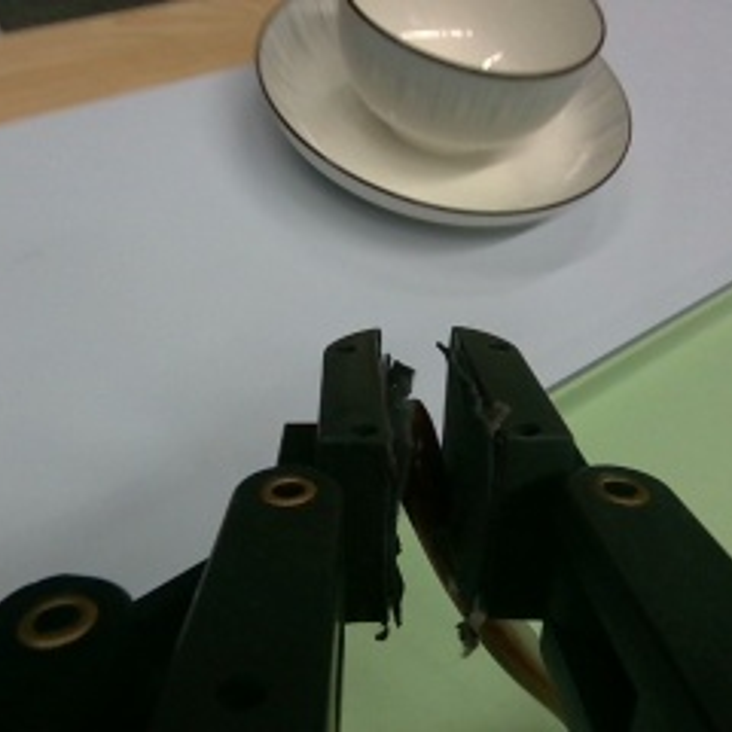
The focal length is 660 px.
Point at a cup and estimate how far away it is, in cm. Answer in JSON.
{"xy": [465, 68], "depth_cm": 24.7}
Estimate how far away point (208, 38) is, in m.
0.38
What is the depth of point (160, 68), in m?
0.36
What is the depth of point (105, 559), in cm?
20.3
